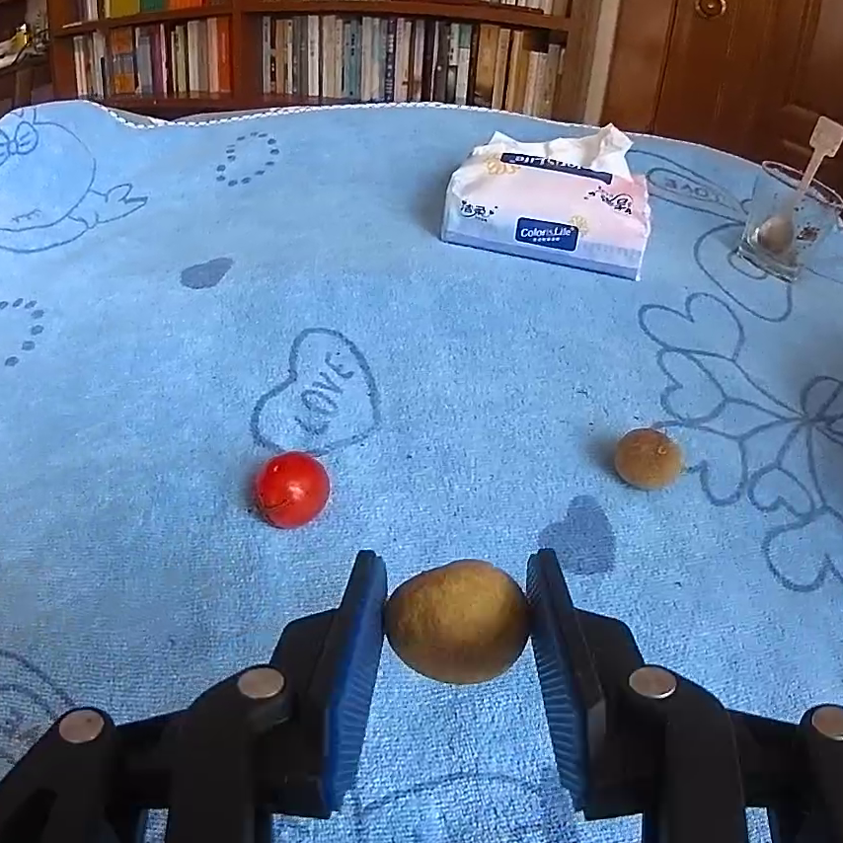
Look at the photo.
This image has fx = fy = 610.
the small red round fruit at (x=292, y=490) distance from lens: 0.204 m
estimated width of the little brown round fruit at (x=647, y=458): 0.028 m
camera-nearest of the kiwi and the spoon: the kiwi
width across the small red round fruit at (x=292, y=490): 0.028 m
line length the blue towel at (x=67, y=404) to the spoon at (x=788, y=226): 0.468 m
depth at the little brown round fruit at (x=647, y=458): 0.234 m
range the kiwi at (x=457, y=623) to the small red round fruit at (x=292, y=490): 0.114 m
camera depth of the blue towel: 0.240 m
